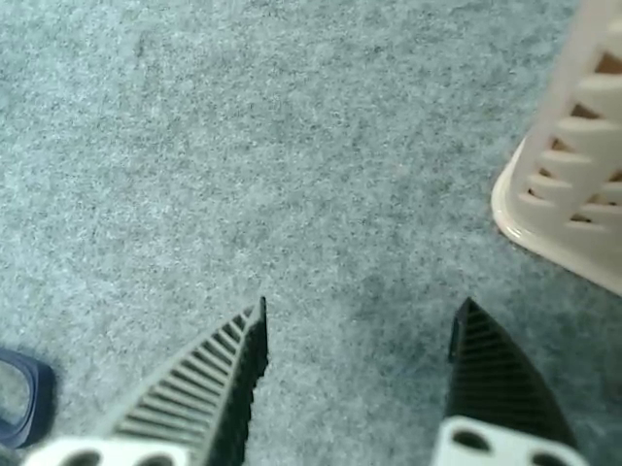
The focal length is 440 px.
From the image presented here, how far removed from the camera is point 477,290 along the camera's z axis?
0.163 meters

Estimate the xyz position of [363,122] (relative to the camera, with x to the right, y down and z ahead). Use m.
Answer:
(0.025, -0.044, 0.181)

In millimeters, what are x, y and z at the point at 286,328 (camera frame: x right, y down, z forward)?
(-7, 38, 170)

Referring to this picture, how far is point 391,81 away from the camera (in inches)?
7.16

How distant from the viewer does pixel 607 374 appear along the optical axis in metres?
0.153

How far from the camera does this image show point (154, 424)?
8.4 cm

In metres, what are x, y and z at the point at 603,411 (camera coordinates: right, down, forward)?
(0.103, 0.062, 0.151)

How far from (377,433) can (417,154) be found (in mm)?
106

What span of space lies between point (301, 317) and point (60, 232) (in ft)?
0.363

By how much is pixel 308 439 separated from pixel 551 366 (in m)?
0.090

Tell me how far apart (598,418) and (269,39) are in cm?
19.3

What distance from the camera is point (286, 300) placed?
172 millimetres

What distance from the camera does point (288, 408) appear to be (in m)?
0.164

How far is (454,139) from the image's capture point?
174 millimetres

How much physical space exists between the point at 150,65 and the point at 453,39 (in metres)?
0.132

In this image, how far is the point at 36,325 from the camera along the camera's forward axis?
184 mm

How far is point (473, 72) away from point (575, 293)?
3.65 inches

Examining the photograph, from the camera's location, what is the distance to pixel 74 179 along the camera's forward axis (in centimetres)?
19.5
